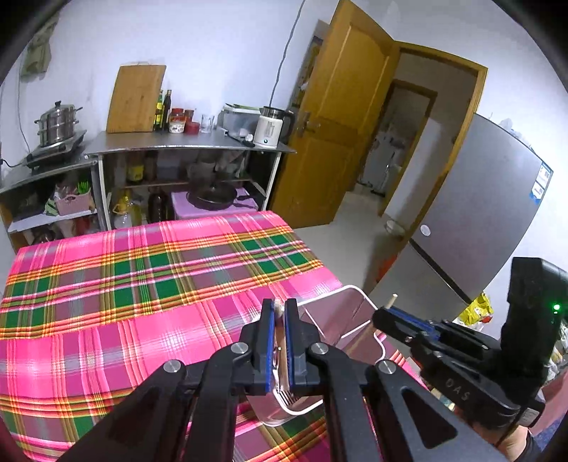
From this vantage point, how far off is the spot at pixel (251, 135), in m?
1.173
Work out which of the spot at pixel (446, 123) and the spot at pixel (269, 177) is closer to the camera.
spot at pixel (269, 177)
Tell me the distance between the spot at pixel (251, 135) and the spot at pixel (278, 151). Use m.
0.199
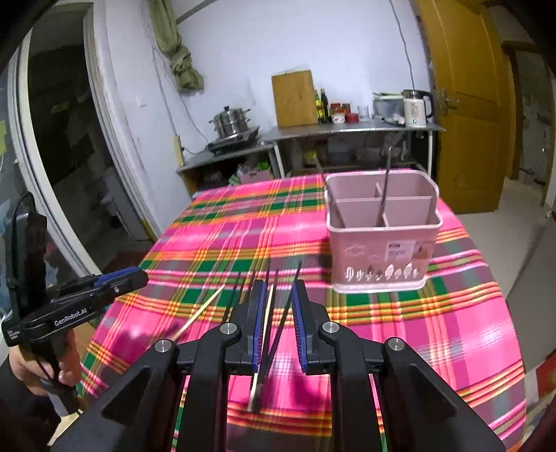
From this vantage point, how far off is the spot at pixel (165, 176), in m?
1.323
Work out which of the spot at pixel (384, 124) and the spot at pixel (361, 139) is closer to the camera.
spot at pixel (384, 124)
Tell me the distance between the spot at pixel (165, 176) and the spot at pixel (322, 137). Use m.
1.174
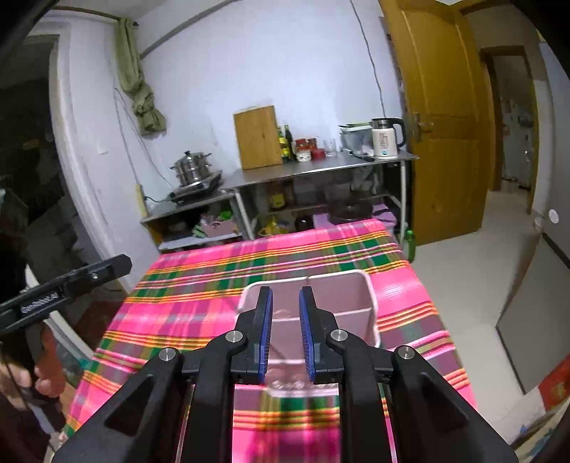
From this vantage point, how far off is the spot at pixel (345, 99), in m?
1.320
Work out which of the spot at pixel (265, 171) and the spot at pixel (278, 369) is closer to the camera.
spot at pixel (278, 369)
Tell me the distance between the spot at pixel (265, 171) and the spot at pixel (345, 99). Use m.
0.809
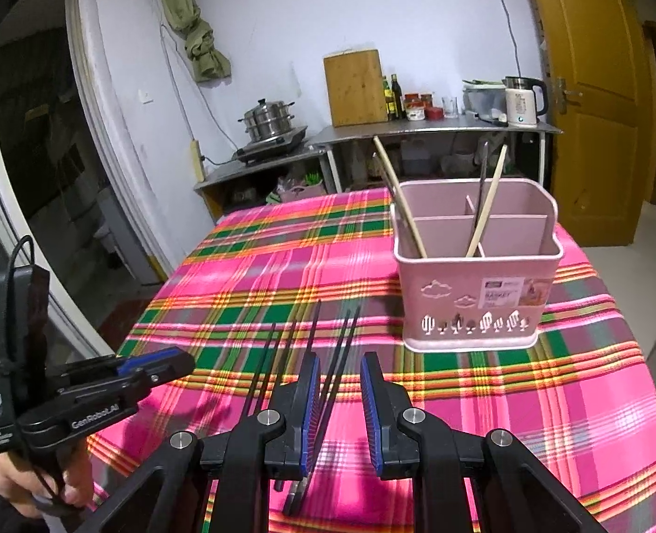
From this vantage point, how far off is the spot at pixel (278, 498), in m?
0.180
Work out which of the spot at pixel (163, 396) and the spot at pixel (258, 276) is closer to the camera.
spot at pixel (163, 396)
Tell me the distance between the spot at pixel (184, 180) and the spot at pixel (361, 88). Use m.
1.066
